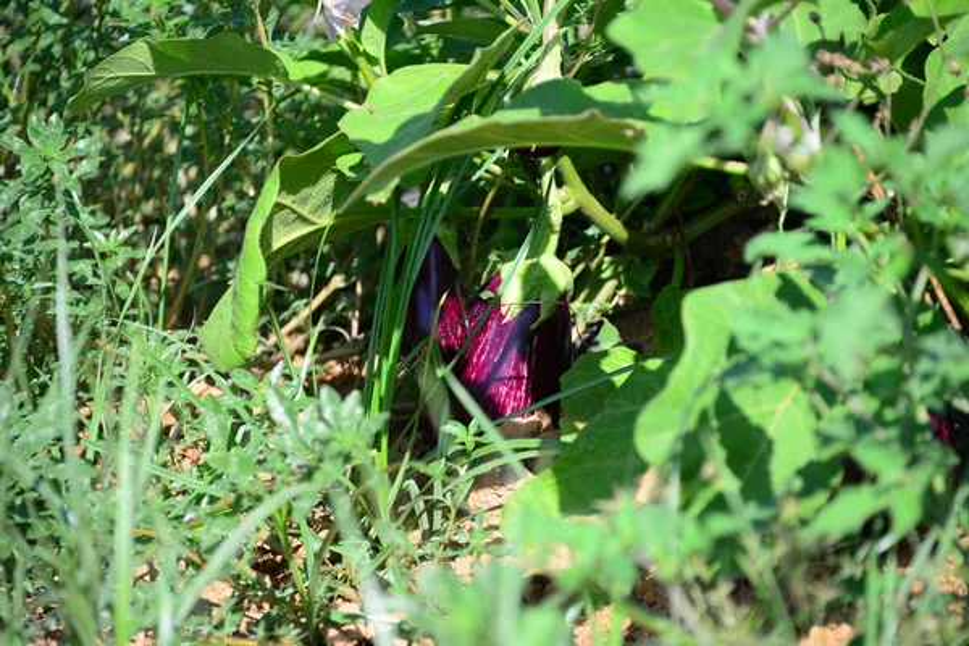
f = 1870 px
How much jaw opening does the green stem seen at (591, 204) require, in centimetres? That'd be about 1.3 centimetres.
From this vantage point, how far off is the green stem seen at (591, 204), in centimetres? Close to 131.0 centimetres.
